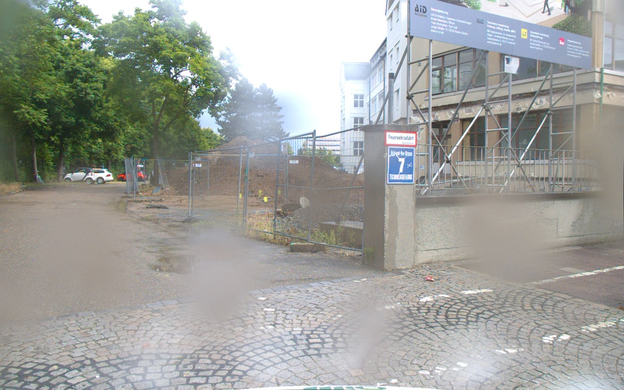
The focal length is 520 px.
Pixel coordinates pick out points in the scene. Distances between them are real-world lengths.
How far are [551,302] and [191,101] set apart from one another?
89.9ft

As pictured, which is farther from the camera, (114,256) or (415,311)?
(114,256)

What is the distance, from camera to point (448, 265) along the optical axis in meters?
7.75

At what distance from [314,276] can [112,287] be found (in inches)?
97.0

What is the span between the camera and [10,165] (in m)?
35.2

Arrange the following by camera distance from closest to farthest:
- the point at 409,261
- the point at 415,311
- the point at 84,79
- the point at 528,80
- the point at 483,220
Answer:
the point at 415,311 → the point at 409,261 → the point at 483,220 → the point at 528,80 → the point at 84,79

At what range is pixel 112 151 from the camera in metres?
63.5

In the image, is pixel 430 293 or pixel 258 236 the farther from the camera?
pixel 258 236

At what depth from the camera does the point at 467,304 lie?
574 cm

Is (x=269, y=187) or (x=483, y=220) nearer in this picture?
(x=483, y=220)

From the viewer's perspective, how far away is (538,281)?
22.6 feet

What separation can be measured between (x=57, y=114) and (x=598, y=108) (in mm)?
31622

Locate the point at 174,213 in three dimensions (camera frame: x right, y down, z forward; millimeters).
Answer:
(-5075, 740, 18680)

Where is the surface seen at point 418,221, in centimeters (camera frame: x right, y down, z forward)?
(148, 41, 764)

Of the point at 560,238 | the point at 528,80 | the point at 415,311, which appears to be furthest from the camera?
the point at 528,80

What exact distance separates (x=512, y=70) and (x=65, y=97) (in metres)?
31.7

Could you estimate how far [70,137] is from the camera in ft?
133

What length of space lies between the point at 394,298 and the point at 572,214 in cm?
549

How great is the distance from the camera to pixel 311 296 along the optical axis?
232 inches

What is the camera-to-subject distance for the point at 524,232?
901cm

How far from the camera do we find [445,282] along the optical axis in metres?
6.70

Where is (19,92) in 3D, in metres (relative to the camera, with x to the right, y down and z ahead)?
(-18.17, -5.81, 32.04)

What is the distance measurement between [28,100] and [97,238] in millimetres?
26480
